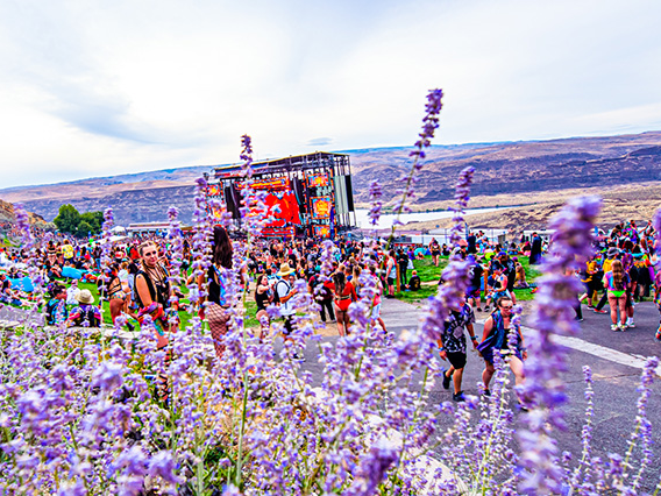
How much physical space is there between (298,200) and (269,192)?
2.50 m

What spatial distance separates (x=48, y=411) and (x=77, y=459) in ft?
0.68

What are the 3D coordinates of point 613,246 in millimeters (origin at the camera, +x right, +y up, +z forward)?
(8990, 64, 17326)

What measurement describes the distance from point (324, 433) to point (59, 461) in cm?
106

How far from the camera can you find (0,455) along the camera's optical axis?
98.8 inches

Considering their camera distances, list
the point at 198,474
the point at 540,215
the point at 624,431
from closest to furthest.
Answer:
the point at 198,474 < the point at 624,431 < the point at 540,215

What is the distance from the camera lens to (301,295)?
8.72ft

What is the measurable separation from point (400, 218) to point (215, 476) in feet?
5.23

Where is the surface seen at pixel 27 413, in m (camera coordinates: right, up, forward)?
(-1.03, -0.57, 1.42)

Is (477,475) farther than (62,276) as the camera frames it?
No

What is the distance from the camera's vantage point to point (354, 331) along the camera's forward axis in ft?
7.29

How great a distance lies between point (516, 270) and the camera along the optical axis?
1760 centimetres

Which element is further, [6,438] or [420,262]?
[420,262]

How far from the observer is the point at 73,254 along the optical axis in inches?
556

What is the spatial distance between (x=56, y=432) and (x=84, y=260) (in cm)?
1509

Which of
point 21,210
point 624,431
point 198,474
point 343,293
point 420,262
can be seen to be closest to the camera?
point 198,474

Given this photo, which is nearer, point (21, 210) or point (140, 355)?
point (140, 355)

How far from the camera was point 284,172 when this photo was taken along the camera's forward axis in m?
34.1

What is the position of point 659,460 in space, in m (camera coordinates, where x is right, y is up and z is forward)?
(3.38, -2.26, 5.74)

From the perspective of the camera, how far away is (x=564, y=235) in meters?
1.25

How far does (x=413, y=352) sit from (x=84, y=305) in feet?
25.4

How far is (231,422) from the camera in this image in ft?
8.97

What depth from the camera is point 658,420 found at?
6799 millimetres
